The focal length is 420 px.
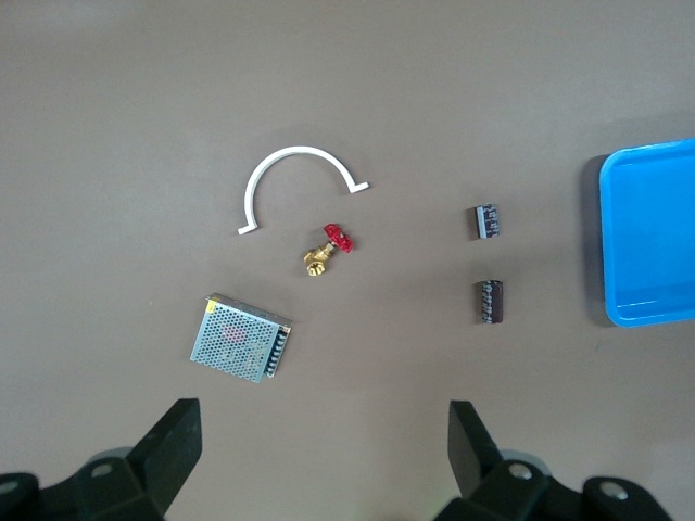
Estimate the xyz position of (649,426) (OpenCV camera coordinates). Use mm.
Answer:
(494, 266, 690)

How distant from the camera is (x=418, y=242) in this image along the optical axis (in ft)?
2.095

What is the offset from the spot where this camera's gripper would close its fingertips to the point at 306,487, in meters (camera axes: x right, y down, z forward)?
(-0.064, 0.311, 0.537)

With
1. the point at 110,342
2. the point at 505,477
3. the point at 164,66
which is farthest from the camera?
the point at 110,342

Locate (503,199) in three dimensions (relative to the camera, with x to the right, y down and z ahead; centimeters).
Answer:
(22.8, -9.9, 62.9)

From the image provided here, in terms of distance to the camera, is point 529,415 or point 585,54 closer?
point 585,54

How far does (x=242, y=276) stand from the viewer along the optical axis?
0.643m

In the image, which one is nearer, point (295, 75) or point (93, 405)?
point (295, 75)

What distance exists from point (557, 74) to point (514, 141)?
4.37 inches

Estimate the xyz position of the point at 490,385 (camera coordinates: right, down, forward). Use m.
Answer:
(0.224, 0.195, 0.676)

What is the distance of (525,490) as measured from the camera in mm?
98

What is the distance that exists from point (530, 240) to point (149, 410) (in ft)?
2.168

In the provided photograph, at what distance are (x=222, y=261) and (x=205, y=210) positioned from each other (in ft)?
0.262

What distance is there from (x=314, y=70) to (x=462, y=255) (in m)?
0.347

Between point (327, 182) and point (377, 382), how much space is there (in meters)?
0.323

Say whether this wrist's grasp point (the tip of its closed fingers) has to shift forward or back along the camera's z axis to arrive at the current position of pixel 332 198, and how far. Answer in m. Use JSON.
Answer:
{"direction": "forward", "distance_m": 0.462}

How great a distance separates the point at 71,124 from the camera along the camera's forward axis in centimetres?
60.6

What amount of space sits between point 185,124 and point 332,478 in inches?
23.82

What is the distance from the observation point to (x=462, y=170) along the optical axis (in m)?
0.622

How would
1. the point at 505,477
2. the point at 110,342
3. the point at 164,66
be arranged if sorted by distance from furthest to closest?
1. the point at 110,342
2. the point at 164,66
3. the point at 505,477

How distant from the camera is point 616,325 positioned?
26.06 inches

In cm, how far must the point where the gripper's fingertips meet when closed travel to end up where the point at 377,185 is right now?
49.6

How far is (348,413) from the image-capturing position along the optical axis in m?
0.681

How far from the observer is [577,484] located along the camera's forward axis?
705mm

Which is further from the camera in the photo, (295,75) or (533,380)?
(533,380)

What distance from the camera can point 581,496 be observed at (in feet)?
0.328

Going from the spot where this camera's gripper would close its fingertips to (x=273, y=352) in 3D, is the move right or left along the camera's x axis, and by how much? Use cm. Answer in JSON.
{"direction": "left", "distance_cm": 10.8}
